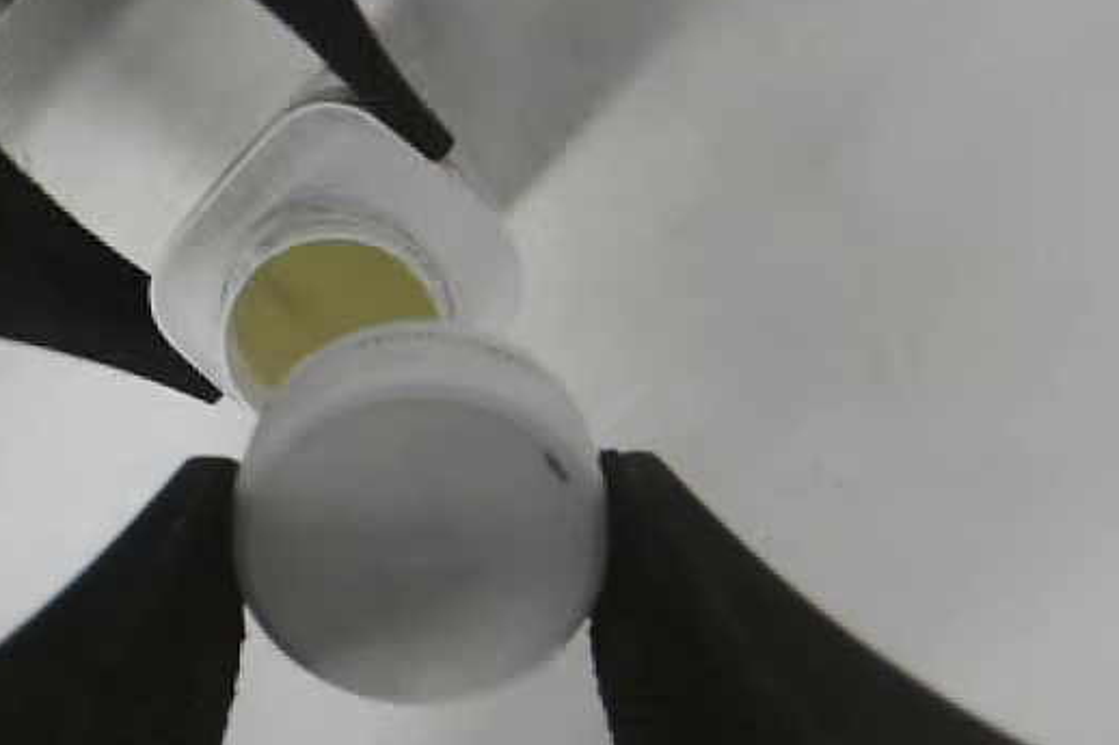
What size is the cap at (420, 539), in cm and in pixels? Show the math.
Actual span ≈ 3.9 cm
Edge pixels: (420, 322), (420, 700)
Span in pixels = 700 - 322 = 378 px
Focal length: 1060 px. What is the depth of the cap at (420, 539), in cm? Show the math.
Distance = focal length · actual span / span in pixels = 1060 · 3.9 / 378 = 10.9 cm
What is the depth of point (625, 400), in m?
0.294
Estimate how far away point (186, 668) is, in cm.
9.3
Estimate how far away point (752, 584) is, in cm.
8.9
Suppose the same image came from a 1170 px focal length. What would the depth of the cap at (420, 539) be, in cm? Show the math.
Distance = focal length · actual span / span in pixels = 1170 · 3.9 / 378 = 12.1 cm
